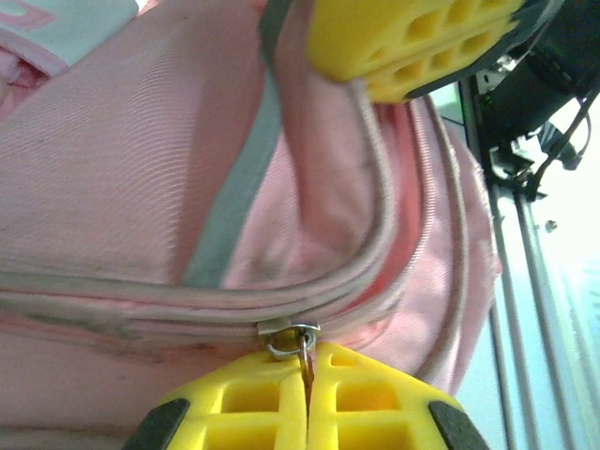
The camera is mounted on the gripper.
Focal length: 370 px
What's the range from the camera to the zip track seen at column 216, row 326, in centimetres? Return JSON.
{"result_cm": 8.9}
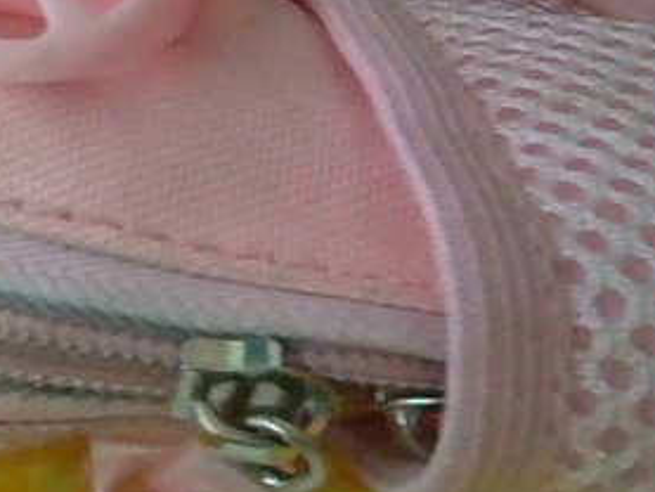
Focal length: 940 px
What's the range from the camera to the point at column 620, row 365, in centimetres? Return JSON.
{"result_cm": 7.3}
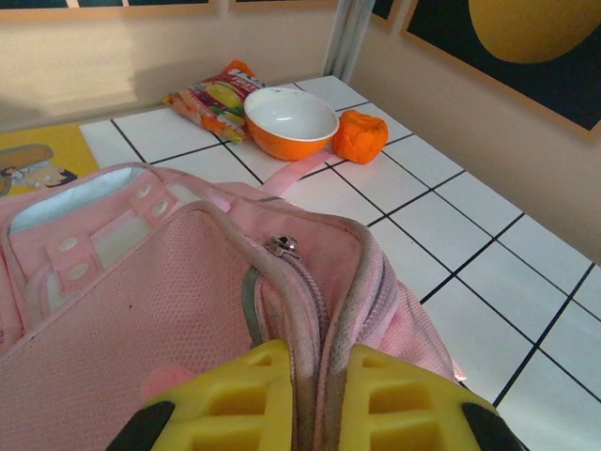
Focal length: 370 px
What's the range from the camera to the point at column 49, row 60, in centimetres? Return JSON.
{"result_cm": 40.6}
